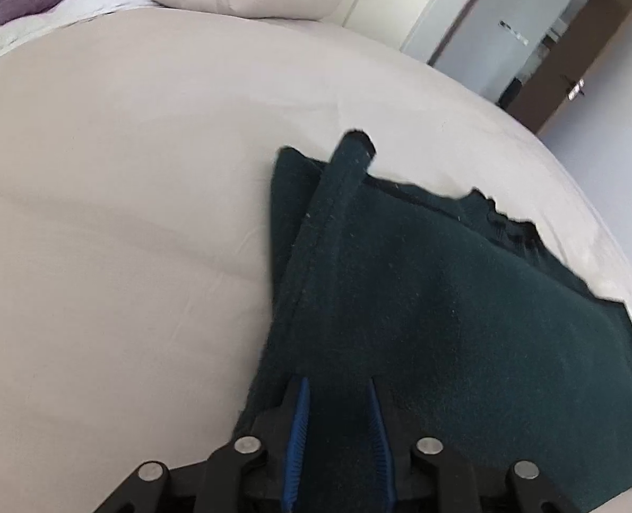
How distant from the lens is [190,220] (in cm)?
15.1

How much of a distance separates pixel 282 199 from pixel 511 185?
0.327 meters

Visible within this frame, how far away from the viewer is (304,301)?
129 mm

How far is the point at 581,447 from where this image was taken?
0.119 m

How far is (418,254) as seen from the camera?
0.167 meters

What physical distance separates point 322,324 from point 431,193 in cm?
14.6

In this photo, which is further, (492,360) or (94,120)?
(94,120)

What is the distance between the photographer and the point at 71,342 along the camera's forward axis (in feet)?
0.319

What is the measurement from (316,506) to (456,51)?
2.858 metres

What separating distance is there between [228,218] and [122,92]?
189 mm

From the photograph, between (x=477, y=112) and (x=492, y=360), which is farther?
(x=477, y=112)

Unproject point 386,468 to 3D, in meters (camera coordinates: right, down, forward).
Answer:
(0.016, 0.050, 0.064)

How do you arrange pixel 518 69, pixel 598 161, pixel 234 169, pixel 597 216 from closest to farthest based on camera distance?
pixel 234 169
pixel 597 216
pixel 598 161
pixel 518 69

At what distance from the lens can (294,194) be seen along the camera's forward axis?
6.84 inches

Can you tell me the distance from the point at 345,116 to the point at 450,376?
251 mm

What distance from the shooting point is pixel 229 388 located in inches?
4.29

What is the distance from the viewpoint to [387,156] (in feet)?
0.855

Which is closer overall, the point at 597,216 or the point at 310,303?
the point at 310,303

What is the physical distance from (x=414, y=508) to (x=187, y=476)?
5.5cm

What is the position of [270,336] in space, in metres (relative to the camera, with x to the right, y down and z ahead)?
(-0.017, 0.029, 0.117)

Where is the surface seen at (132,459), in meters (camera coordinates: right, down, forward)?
(-0.063, 0.064, 0.080)

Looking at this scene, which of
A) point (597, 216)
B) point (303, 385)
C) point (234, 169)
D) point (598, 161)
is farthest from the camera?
point (598, 161)

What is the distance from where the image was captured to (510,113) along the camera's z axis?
1802 millimetres
